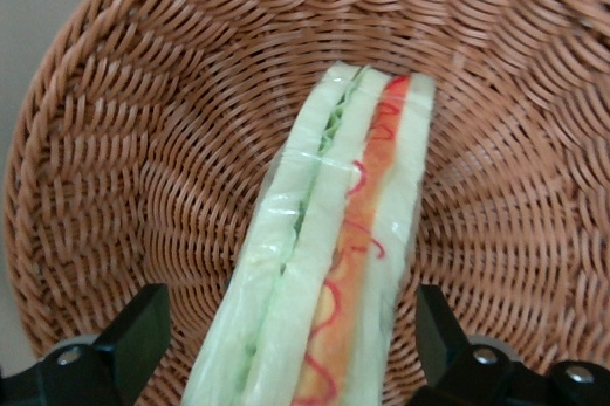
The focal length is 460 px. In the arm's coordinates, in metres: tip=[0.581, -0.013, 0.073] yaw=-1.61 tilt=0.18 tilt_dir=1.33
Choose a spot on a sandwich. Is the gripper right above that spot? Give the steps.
Sandwich: pixel (338, 249)
Spot straight below the gripper: (296, 294)
Gap right in the image ≈ 0.019 m
Gap up in the image ≈ 0.025 m
Image right, in the arm's axes = (cos(yaw), sin(yaw)) = (cos(-1.61), sin(-1.61)) = (-0.039, -0.999)
Image up, in the arm's axes = (-sin(yaw), cos(yaw)) = (0.999, -0.039)
Move = gap right * image right + gap up * image up = 0.019 * (-0.039, -0.999) + 0.025 * (0.999, -0.039) = (0.024, -0.020) m
Target = tip + move = (0.581, -0.013) + (0.024, -0.020) = (0.605, -0.033) m
Length of the move = sqrt(0.024^2 + (-0.020)^2) = 0.031 m
Lined up (within 0.02 m)? 0.031 >= 0.02, so no
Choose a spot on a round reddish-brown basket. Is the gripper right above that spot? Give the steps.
Round reddish-brown basket: pixel (152, 156)
Spot straight below the gripper: (296, 294)
Gap right in the image ≈ -0.090 m
Gap up in the image ≈ 0.040 m
Image right, in the arm's axes = (cos(yaw), sin(yaw)) = (cos(-1.61), sin(-1.61)) = (-0.039, -0.999)
Image up, in the arm's axes = (-sin(yaw), cos(yaw)) = (0.999, -0.039)
Move = gap right * image right + gap up * image up = -0.090 * (-0.039, -0.999) + 0.040 * (0.999, -0.039) = (0.043, 0.088) m
Target = tip + move = (0.581, -0.013) + (0.043, 0.088) = (0.624, 0.075) m
Length of the move = sqrt(0.043^2 + 0.088^2) = 0.098 m
Lined up (within 0.02 m)? 0.098 >= 0.02, so no
